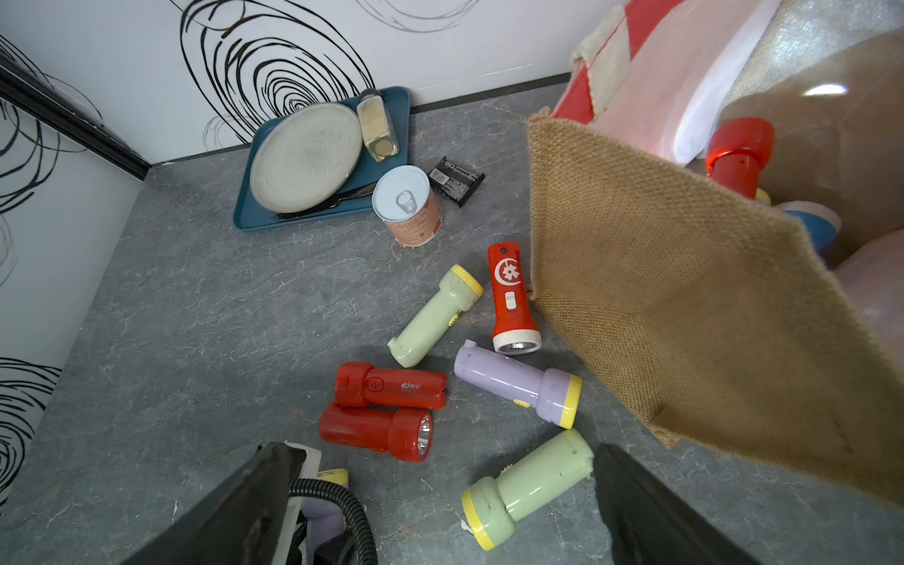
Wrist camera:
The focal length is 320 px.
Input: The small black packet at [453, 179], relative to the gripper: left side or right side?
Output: right
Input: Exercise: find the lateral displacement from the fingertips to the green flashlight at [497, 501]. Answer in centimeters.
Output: right by 4.5 centimeters
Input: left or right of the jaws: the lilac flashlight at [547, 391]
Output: right
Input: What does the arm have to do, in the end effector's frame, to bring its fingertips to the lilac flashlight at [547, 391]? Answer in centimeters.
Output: right by 9.3 centimeters, down by 12.3 centimeters, forward by 15.3 centimeters
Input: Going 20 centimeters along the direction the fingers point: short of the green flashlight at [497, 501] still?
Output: no
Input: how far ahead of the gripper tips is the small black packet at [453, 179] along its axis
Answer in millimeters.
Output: around 381 millimeters
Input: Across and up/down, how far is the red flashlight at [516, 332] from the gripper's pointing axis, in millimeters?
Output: right by 69 millimeters, down by 90 millimeters
